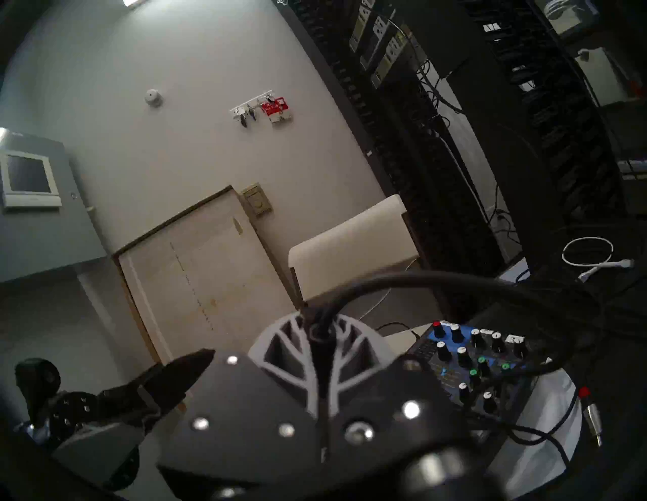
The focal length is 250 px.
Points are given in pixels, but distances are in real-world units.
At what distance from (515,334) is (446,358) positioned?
122mm

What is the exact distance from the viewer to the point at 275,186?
1107mm

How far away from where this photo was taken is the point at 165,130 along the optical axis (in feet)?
3.369

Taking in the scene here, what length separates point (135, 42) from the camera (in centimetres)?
96.7

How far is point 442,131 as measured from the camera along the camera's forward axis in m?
1.057

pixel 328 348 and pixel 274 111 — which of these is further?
pixel 274 111

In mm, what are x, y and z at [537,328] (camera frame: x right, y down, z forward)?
(285, 110, 273)

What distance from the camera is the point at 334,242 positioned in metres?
0.881

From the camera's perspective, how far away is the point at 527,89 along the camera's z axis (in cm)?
36.5

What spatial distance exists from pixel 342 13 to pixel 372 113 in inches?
16.31

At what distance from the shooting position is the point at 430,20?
1.329ft

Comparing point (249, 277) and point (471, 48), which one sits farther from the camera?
point (249, 277)

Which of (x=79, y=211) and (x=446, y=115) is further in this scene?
(x=446, y=115)

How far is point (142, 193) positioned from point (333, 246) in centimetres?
89.9

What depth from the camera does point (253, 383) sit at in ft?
0.220

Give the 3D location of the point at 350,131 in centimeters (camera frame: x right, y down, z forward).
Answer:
(14.8, -53.9, 113.6)

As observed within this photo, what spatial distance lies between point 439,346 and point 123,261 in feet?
3.998
